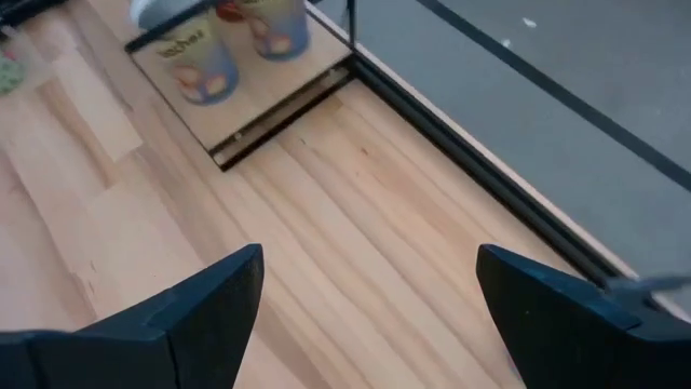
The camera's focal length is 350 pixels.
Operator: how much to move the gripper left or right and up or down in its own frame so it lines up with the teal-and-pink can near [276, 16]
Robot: left: 3.0 in and up: 4.0 in
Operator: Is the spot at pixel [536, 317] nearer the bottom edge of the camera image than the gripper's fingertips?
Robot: yes
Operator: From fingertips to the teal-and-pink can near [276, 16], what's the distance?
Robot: 12.6 in
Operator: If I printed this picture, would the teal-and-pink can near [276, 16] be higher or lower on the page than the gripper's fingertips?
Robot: higher
